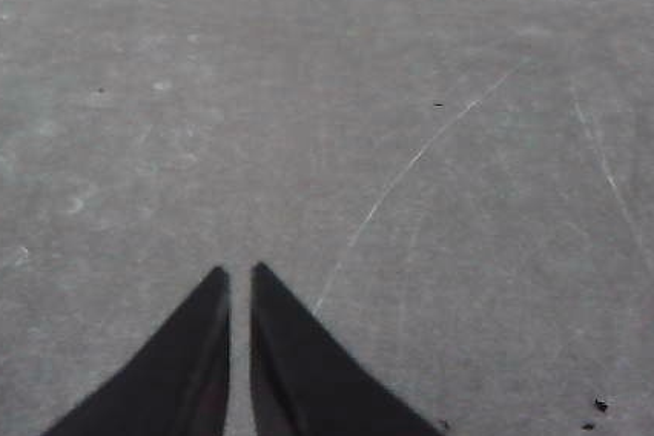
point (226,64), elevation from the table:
0.000 m
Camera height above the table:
0.218 m
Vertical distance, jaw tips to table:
0.131 m
